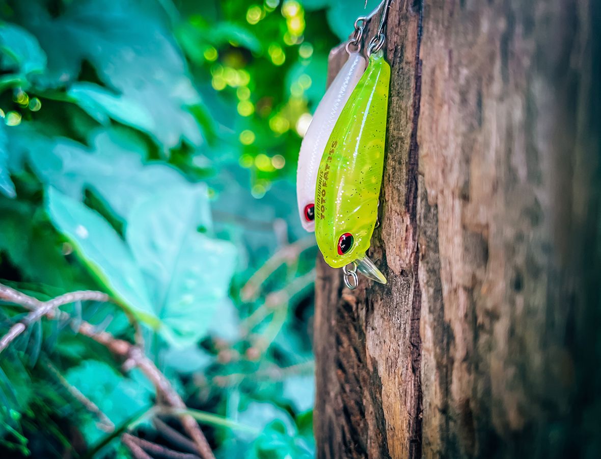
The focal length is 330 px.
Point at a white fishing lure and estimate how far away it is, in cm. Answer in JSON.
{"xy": [323, 135], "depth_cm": 8.1}
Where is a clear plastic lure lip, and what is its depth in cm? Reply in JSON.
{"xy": [364, 270], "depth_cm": 8.1}
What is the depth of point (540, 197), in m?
0.057
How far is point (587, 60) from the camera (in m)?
0.054
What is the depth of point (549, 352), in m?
0.057
